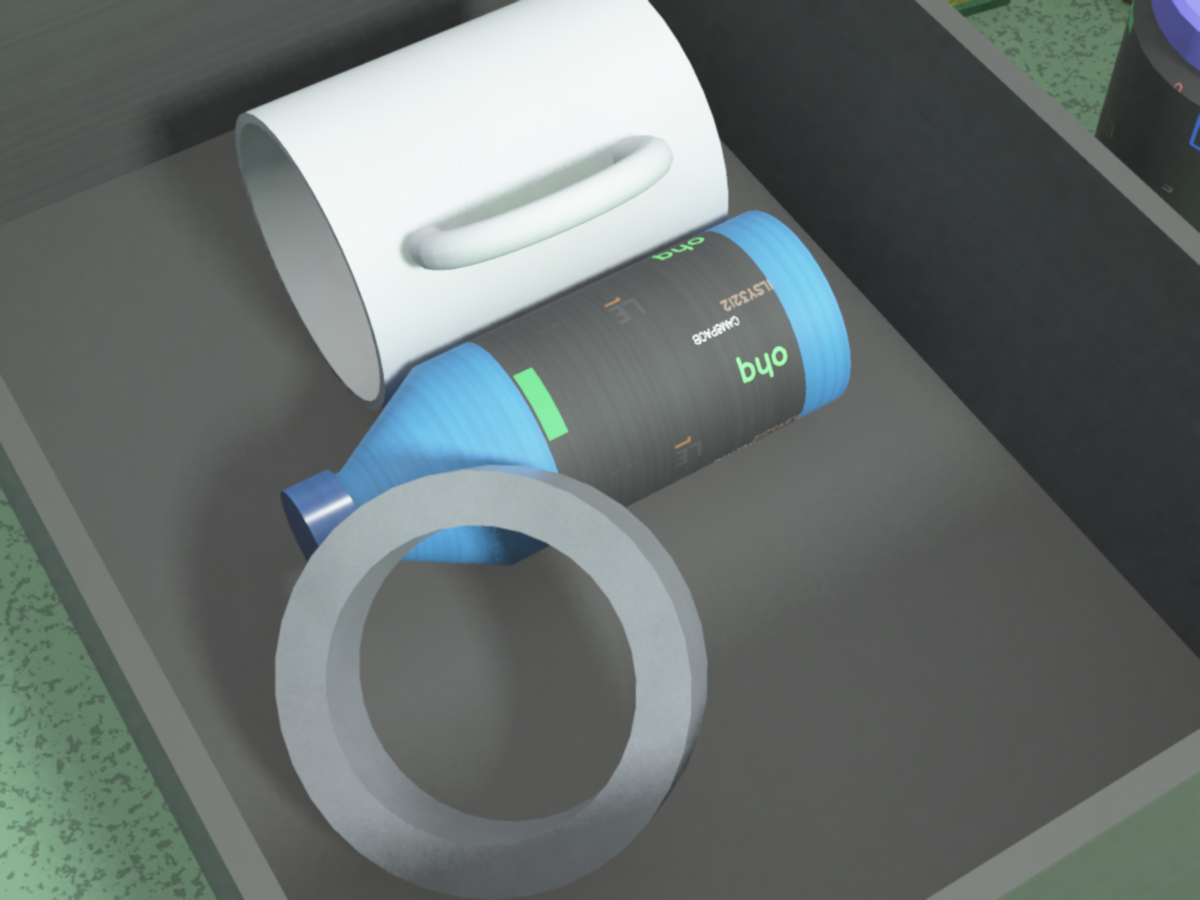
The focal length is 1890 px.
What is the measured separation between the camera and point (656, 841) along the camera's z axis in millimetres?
477

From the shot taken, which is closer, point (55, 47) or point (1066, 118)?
point (1066, 118)

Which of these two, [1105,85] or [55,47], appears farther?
[1105,85]

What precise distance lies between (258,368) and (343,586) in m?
0.136

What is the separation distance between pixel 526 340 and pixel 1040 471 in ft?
0.505

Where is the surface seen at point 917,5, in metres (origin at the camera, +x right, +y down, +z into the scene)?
(0.082, -0.115, 0.489)

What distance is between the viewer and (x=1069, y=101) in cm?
63.8

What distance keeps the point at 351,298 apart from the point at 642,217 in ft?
0.336

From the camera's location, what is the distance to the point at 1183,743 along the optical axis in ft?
1.189

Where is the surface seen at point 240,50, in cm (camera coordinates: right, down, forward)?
(-11.5, -12.8, 60.4)

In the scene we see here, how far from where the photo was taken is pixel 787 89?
22.40 inches

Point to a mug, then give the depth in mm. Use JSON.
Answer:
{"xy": [471, 161], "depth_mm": 500}

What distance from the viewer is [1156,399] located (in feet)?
1.550

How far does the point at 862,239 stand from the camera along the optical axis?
569mm

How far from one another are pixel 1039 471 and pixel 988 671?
0.215 feet

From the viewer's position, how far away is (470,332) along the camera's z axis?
516 mm

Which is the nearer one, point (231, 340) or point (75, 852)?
point (75, 852)

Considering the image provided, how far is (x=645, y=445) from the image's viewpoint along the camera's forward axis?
0.498m
